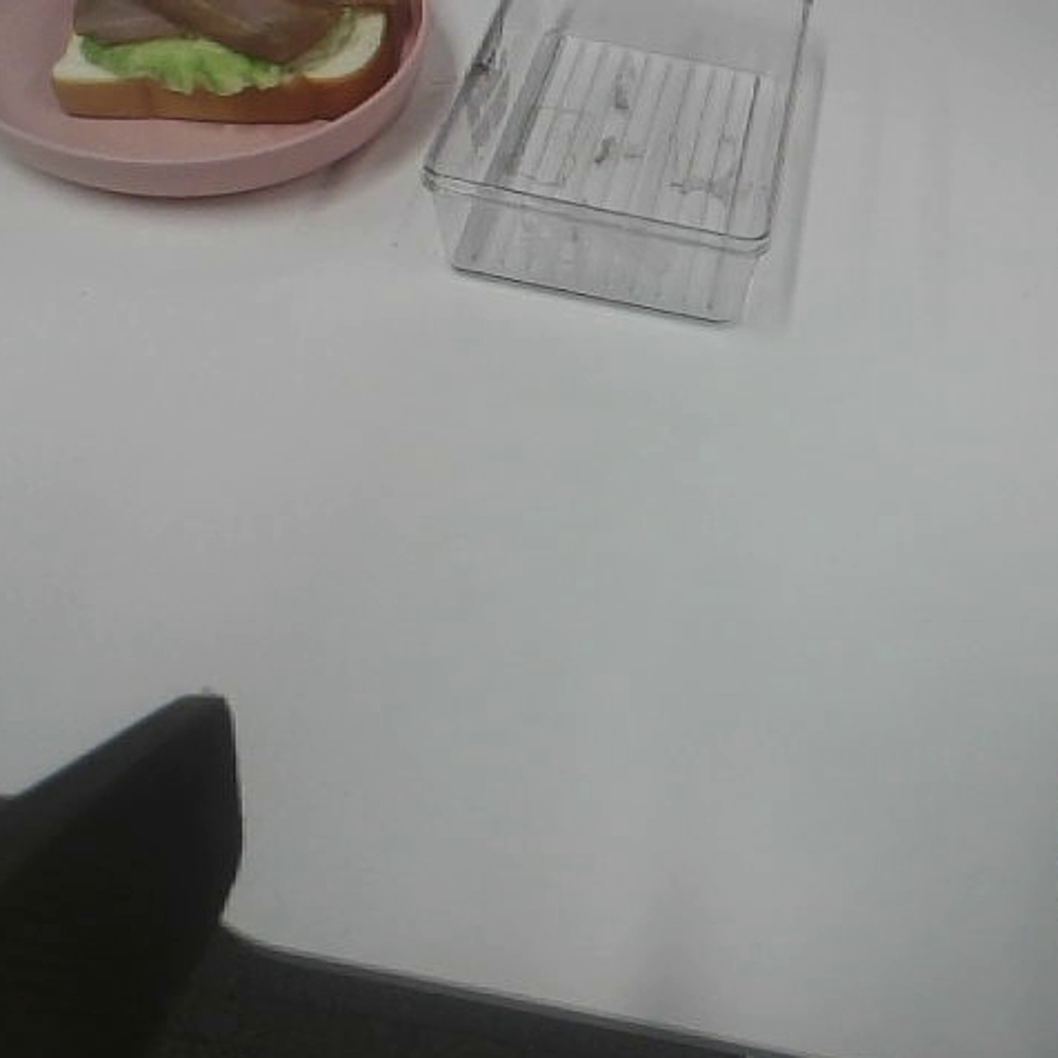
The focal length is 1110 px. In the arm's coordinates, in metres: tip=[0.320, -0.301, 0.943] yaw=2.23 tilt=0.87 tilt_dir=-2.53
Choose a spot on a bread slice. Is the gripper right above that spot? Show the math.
Bread slice: pixel (325, 90)
Where the gripper would land: (599, 980)
Error right in the image ≈ -0.123 m
Error up in the image ≈ 0.344 m
Image right, in the arm's axes = (cos(yaw), sin(yaw)) = (cos(2.23), sin(2.23)) = (-0.612, 0.790)
Image up, in the arm's axes = (-sin(yaw), cos(yaw)) = (-0.790, -0.612)
Move = error right × image right + error up × image up = -0.123 × (-0.612, 0.790) + 0.344 × (-0.790, -0.612) = (-0.196, -0.308) m
Target = tip + move = (0.320, -0.301) + (-0.196, -0.308) = (0.124, -0.609) m
Distance to move = √((-0.196)² + (-0.308)²) = 0.365 m
Lined up (within 0.02 m)? 0.365 ≥ 0.02, so no
